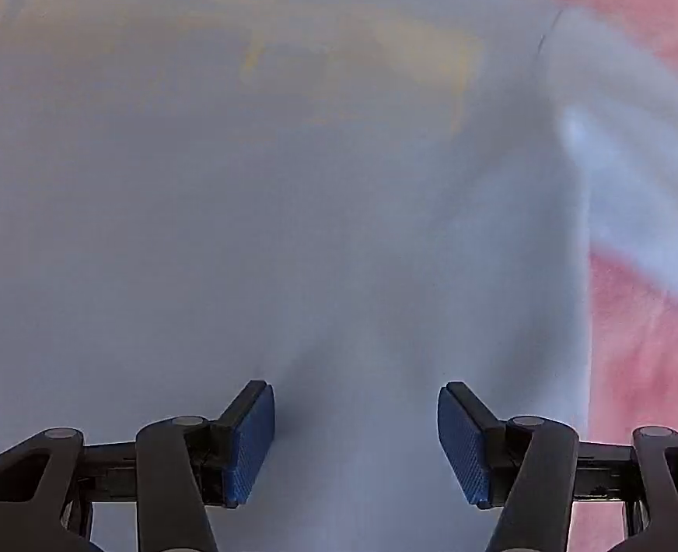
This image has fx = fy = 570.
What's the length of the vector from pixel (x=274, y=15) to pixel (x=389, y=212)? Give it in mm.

141 millimetres

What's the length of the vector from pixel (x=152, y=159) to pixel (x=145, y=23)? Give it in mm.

100 millimetres

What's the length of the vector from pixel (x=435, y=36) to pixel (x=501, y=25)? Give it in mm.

49 millimetres

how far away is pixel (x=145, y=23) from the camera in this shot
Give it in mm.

259 millimetres

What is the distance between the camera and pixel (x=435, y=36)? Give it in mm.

285 millimetres

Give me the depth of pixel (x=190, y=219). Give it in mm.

194 millimetres

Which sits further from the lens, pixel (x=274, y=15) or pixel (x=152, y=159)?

Pixel (x=274, y=15)

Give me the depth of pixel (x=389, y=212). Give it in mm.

204 millimetres

